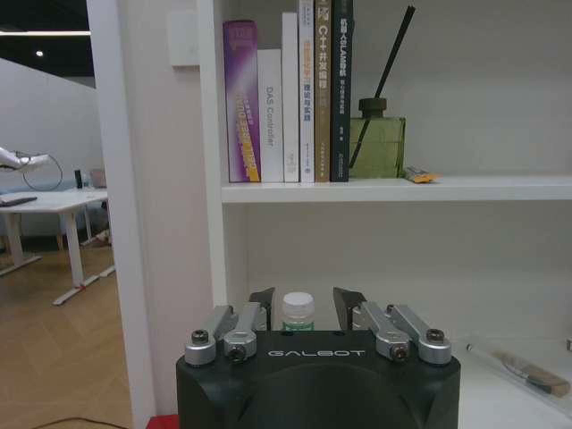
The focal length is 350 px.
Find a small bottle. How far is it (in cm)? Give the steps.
Pixel: (297, 304)
Edge pixels: (282, 311), (314, 311)
Size in the image = 314 − 282 = 32 px
Physical size ≈ 3.9 cm
Distance = focal length × physical size ÷ size in the image = 350 × 3.9 ÷ 32 = 42.7 cm
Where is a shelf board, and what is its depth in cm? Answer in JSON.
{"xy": [451, 188], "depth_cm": 42.0}
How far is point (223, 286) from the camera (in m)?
0.444
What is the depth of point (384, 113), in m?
0.637
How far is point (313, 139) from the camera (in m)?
0.461
